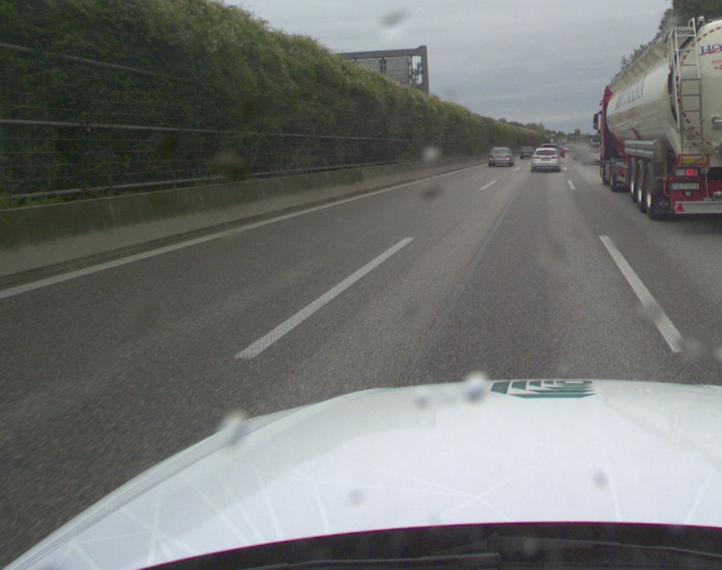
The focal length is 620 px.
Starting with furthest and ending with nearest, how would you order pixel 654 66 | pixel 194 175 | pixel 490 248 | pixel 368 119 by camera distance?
1. pixel 368 119
2. pixel 194 175
3. pixel 654 66
4. pixel 490 248

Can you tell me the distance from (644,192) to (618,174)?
5685 millimetres

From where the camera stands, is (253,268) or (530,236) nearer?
(253,268)

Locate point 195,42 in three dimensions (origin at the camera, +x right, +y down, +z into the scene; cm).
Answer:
(-308, -457, 1250)

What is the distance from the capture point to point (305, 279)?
26.2ft

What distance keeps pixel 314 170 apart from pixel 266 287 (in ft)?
41.1

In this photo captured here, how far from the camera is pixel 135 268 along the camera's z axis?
371 inches

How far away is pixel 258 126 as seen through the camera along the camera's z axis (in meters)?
16.3

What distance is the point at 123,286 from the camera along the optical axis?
26.9ft

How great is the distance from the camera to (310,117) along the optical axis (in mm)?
19381

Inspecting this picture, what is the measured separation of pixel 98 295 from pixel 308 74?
12267 mm

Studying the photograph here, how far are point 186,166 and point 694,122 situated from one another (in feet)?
31.2

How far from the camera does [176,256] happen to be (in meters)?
10.2

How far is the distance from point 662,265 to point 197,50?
996cm

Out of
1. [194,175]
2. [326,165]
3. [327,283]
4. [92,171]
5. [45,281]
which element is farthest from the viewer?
[326,165]

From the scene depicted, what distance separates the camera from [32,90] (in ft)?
33.7

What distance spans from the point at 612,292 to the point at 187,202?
8.53m

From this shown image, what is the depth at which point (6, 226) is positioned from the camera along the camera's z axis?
350 inches

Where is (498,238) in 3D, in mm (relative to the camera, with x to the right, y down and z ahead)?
(2285, -706, 10301)

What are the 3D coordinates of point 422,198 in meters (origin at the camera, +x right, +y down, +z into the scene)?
(1.85, -2.44, 18.75)

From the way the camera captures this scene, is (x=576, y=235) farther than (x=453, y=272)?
Yes

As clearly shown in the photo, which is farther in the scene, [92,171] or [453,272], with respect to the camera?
[92,171]

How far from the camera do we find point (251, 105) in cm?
1570
